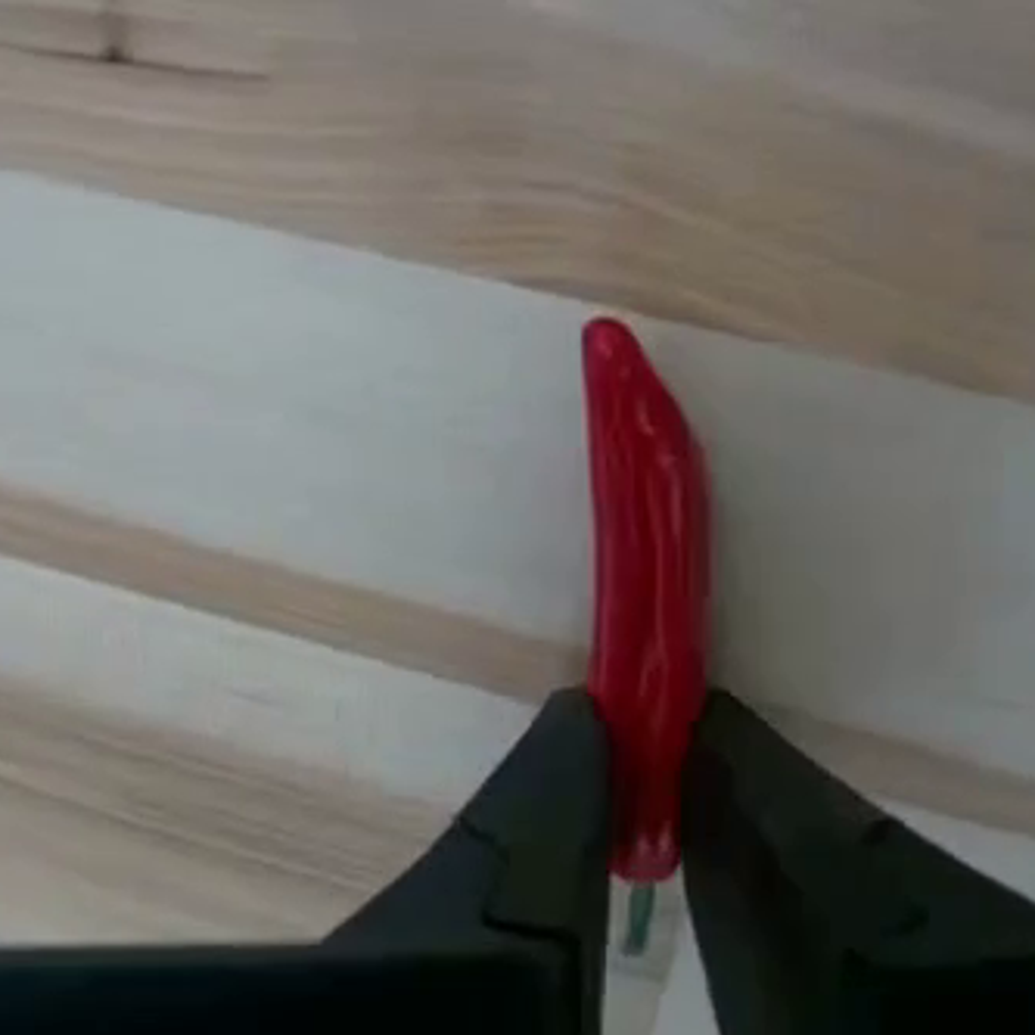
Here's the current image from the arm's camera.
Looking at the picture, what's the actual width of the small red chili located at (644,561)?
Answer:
1.1 cm.
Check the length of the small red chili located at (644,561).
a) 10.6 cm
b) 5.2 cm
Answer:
b)
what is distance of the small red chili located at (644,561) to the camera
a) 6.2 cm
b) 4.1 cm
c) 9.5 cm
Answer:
c)
